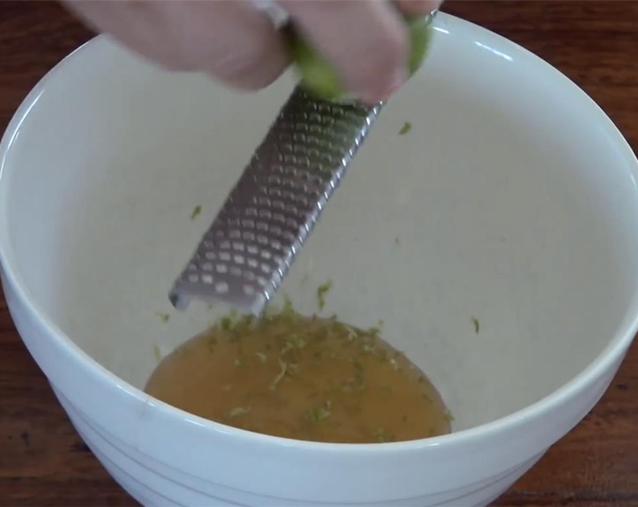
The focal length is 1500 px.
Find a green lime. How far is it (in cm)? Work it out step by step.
Location: (329, 77)
Edges: (297, 69), (430, 39)
Apparent size = sqrt((430 - 297)^2 + (69 - 39)^2) = 136 px
True size: about 5.3 cm
Depth = focal length * true size / apparent size = 1500 * 5.3 / 136 = 58.5 cm
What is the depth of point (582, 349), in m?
0.67
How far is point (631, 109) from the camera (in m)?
0.86
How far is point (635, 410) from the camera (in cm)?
72.0
